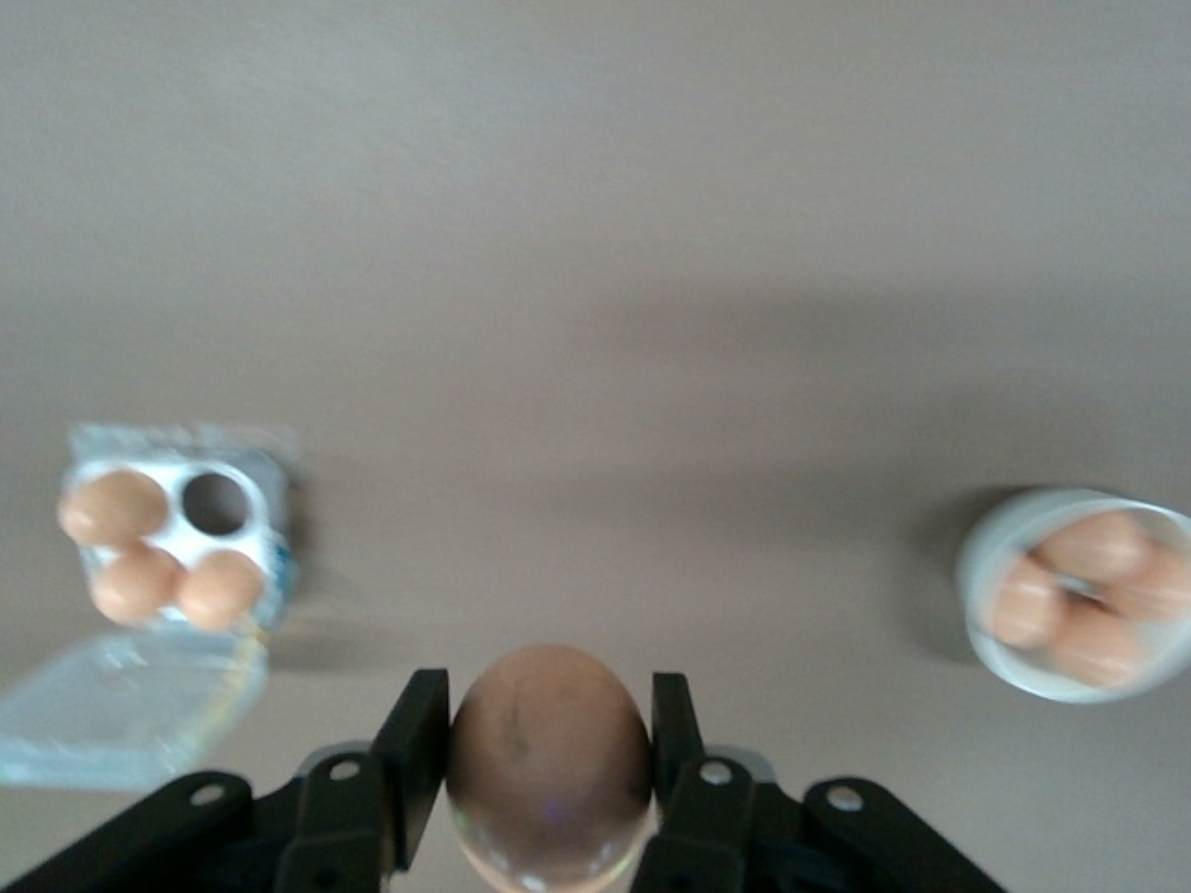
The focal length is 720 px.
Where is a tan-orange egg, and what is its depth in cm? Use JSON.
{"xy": [220, 590], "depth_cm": 38.3}
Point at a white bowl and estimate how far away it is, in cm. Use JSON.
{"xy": [1031, 516], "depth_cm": 36.6}
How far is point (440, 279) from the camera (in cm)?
36.7
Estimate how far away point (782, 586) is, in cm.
42.1
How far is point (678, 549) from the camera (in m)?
0.416
